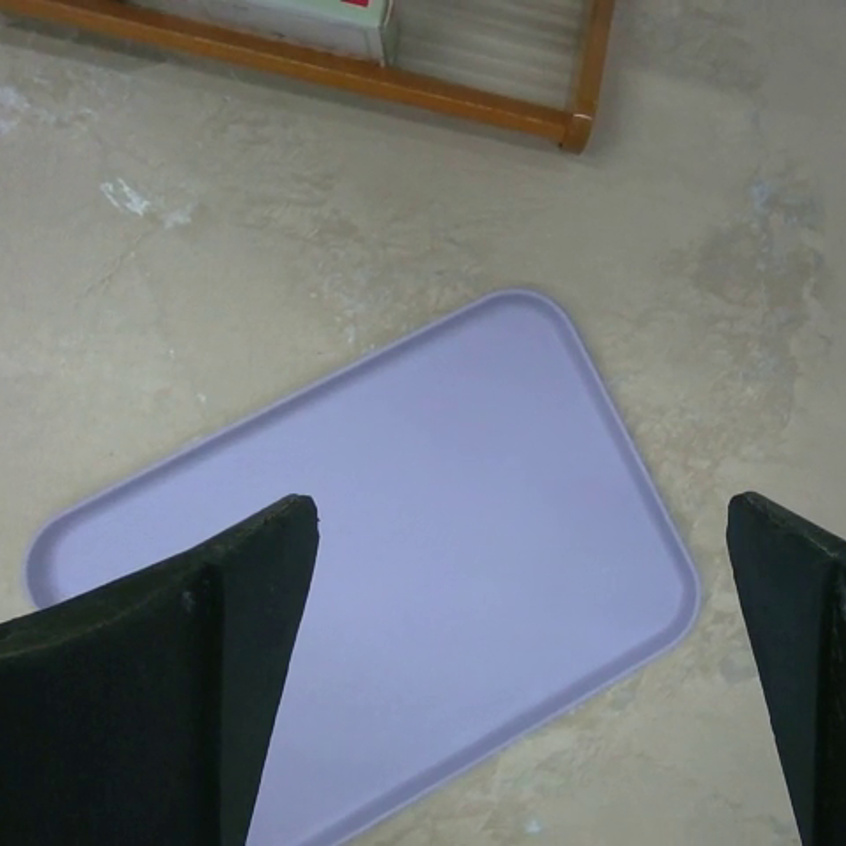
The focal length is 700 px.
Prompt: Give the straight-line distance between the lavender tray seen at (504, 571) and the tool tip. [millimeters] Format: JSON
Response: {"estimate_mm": 244}

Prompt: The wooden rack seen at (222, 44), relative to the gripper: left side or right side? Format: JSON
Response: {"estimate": "left"}

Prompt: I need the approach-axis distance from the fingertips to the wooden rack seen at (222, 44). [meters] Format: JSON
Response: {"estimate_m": 0.270}

